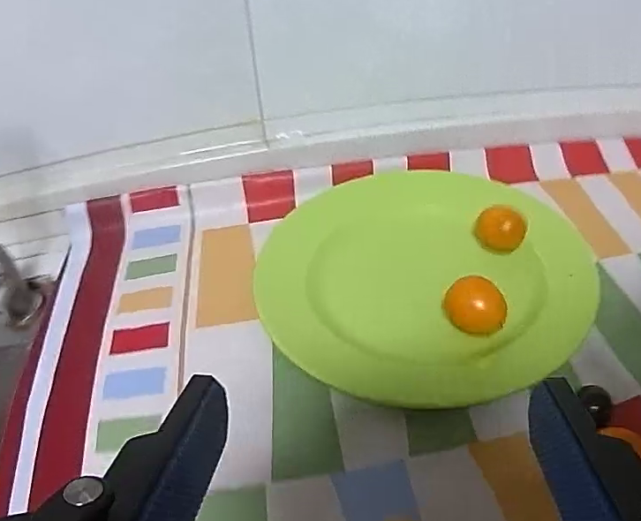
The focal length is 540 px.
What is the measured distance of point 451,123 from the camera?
1.432ft

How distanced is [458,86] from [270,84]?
0.16 m

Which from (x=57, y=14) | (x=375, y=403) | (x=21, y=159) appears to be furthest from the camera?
(x=21, y=159)

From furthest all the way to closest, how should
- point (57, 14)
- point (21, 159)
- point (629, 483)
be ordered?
point (21, 159) → point (57, 14) → point (629, 483)

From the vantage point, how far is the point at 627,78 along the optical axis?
1.433 feet

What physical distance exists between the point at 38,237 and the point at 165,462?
418mm

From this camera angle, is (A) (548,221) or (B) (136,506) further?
(A) (548,221)

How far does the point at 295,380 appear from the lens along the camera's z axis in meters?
0.30

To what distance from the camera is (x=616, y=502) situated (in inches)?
2.75

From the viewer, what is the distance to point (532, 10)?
388 mm

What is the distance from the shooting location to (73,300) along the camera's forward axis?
374mm

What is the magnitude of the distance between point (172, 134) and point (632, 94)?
0.43 meters

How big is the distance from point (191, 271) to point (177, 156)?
0.11 metres

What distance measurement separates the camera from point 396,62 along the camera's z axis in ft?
1.34

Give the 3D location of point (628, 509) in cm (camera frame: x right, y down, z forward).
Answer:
(4.7, 4.0, 6.8)

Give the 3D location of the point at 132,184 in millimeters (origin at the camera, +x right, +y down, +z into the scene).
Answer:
(-155, -61, 424)

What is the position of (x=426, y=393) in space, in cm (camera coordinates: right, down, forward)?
(5.3, 6.8, 26.5)

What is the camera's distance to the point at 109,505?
0.08 metres

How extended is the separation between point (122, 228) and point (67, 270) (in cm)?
5.8

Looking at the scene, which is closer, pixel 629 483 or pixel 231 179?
pixel 629 483

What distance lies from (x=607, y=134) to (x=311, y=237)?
1.000ft

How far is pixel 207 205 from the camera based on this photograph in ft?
1.42
